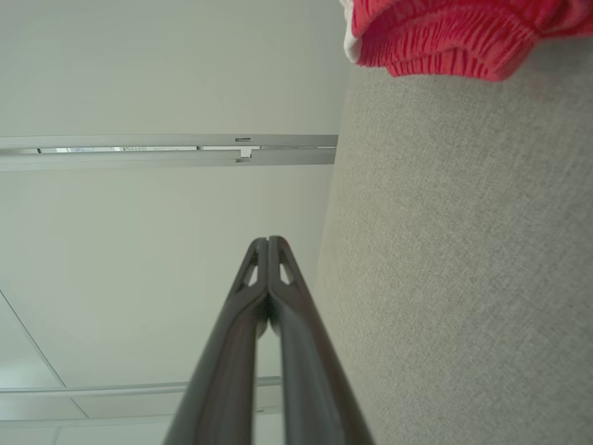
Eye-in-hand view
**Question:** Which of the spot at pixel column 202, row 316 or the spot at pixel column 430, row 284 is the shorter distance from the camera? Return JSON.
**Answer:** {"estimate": "spot at pixel column 430, row 284"}

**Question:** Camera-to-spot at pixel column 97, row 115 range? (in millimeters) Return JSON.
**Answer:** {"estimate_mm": 601}

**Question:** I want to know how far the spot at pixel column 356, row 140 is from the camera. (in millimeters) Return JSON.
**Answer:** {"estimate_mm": 339}

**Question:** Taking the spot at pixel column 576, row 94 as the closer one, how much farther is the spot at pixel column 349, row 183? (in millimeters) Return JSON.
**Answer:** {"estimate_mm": 231}

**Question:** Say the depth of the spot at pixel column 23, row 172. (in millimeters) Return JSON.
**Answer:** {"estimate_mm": 615}

